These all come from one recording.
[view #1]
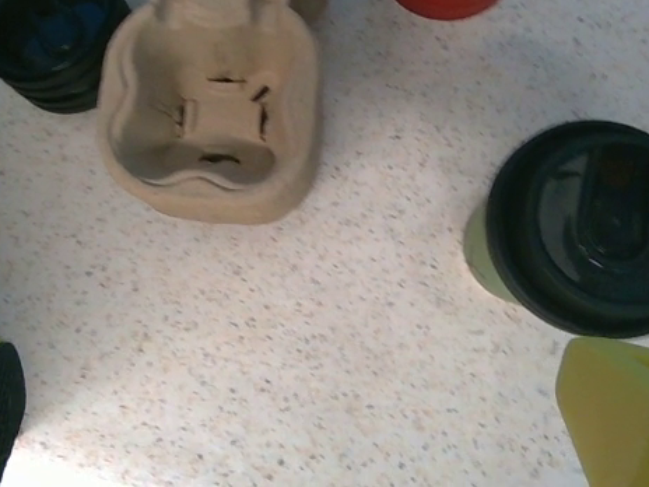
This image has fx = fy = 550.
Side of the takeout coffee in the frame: right.
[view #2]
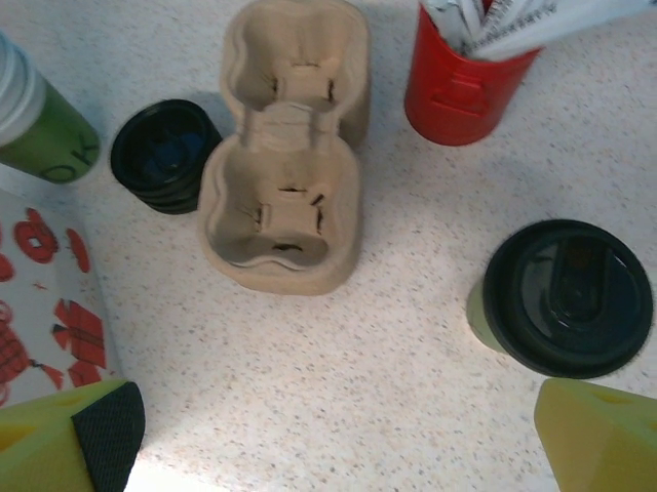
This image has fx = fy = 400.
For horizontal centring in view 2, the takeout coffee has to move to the left.
